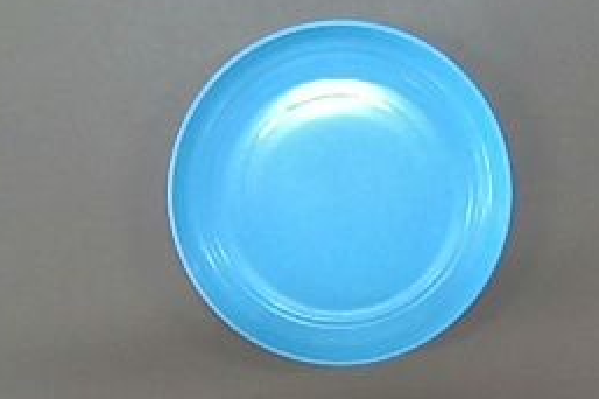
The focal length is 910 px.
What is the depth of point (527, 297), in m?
0.559
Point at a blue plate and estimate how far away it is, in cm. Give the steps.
Position in the image: (339, 166)
Opposite edges: (168, 192), (511, 192)
Size in pixels = 511 - 168 = 343 px
Actual size ≈ 19.7 cm
Depth = focal length × actual size / size in pixels = 910 × 19.7 / 343 = 52.3 cm
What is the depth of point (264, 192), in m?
0.537
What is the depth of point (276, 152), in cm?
53.3
